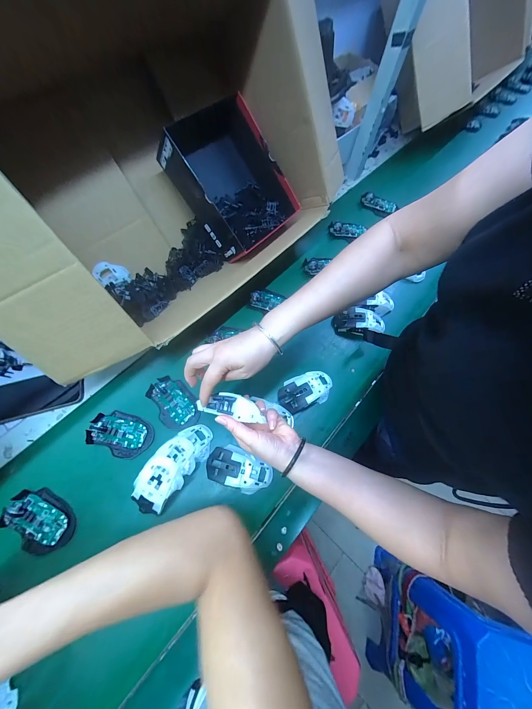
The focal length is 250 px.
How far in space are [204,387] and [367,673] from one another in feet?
4.544

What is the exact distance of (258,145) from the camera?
51.7 cm

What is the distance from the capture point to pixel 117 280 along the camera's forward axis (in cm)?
50.7

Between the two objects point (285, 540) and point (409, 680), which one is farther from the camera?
point (409, 680)

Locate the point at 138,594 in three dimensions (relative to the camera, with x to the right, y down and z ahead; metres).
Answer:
(-0.126, 0.237, 0.246)

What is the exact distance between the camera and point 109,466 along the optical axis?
468 mm

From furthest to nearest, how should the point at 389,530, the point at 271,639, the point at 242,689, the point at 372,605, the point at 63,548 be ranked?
the point at 372,605
the point at 63,548
the point at 389,530
the point at 271,639
the point at 242,689

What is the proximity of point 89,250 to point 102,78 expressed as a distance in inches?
11.40

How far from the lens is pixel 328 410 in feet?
1.670

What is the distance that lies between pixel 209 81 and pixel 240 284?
51.5 cm

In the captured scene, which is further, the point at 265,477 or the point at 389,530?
the point at 265,477

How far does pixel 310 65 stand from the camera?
2.137ft

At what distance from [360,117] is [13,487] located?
46.27 inches

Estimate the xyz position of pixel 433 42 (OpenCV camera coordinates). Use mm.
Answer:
(418, -777, 621)

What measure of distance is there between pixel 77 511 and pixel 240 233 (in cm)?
60.3

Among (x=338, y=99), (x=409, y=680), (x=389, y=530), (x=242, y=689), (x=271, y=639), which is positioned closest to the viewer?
(x=242, y=689)

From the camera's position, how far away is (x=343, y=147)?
2.356 feet

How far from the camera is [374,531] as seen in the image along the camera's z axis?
293 millimetres

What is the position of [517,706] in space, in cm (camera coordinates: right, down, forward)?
(58.9, 82.5, 58.4)

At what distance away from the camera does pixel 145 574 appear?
25.4 cm

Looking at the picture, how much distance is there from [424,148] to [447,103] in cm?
17.9

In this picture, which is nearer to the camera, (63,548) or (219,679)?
(219,679)

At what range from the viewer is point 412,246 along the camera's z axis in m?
0.307
